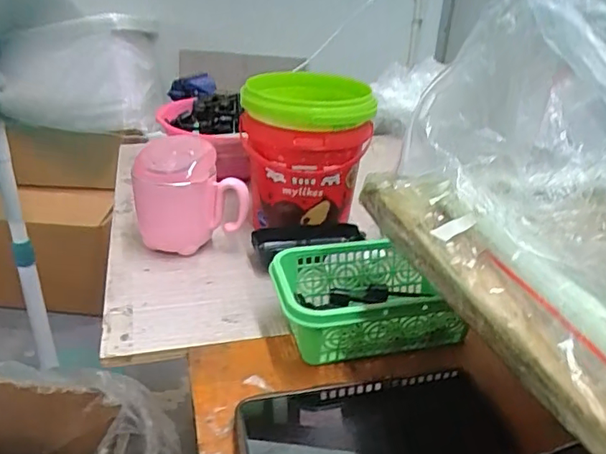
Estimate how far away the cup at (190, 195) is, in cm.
52.3
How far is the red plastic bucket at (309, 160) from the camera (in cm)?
56.5
